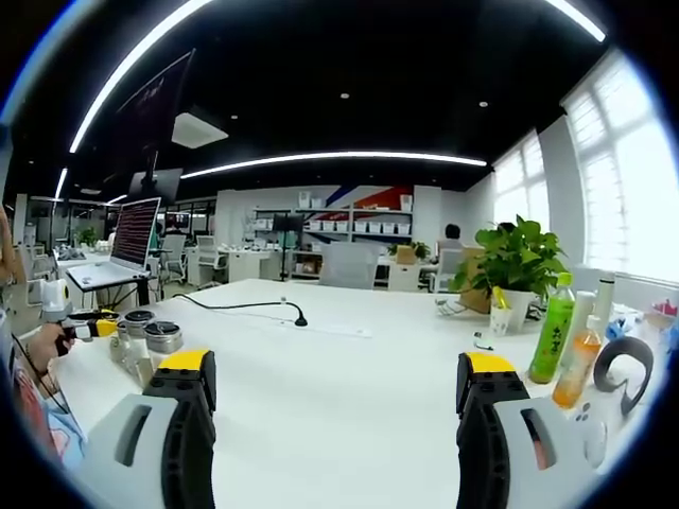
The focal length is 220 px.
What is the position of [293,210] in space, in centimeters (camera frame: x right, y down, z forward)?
(-108.8, -104.7, 535.9)

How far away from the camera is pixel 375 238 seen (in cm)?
507.0

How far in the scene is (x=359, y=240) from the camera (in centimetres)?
513.0

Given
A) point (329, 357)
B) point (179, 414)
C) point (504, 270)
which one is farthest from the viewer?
point (504, 270)

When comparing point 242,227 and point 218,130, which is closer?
point 218,130

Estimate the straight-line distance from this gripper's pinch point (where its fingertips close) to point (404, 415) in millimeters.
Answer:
228

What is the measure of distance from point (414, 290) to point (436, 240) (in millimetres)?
2475

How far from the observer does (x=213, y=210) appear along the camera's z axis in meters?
5.320

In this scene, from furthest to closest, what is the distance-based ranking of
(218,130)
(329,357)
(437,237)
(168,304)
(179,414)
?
(437,237) → (218,130) → (168,304) → (329,357) → (179,414)

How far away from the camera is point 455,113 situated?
216.7 cm

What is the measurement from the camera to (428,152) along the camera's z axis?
3.438 metres

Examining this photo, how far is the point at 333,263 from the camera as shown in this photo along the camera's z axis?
1689mm

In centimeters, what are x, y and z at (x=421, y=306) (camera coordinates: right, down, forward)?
(33.3, 21.4, 82.5)

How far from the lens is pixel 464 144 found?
2936mm

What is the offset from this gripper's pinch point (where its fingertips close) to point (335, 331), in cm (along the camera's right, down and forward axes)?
(-1.6, 15.4, 44.3)

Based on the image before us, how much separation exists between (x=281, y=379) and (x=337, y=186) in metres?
5.282

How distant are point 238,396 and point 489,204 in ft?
15.284

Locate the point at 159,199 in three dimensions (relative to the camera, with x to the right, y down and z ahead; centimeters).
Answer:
(-56.7, -16.9, 53.1)

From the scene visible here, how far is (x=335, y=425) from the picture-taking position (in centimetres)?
22.9

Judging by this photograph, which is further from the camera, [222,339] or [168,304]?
[168,304]

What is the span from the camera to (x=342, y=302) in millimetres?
867

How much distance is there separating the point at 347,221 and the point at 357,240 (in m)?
0.503

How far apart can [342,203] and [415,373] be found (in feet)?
16.735

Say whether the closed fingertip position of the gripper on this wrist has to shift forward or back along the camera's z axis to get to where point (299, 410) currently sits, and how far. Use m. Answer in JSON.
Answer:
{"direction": "forward", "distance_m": 0.126}

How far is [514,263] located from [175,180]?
7.415 feet

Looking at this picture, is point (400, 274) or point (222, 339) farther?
point (400, 274)

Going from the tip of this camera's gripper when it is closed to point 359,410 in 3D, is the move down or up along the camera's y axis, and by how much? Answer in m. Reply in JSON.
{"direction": "down", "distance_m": 0.171}
